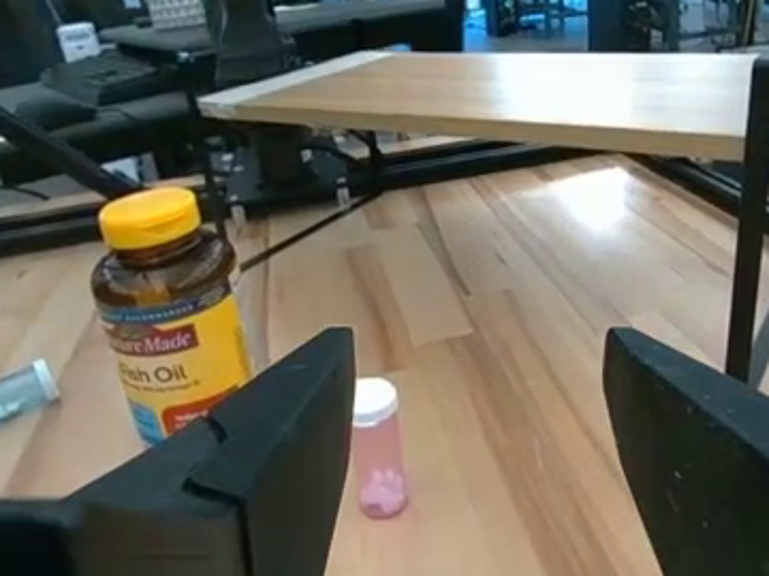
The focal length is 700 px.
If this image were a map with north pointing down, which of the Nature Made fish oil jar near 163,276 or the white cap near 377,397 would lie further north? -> the white cap
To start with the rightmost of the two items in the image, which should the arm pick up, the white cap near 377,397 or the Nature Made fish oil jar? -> the white cap
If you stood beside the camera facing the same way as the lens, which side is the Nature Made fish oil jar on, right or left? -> left
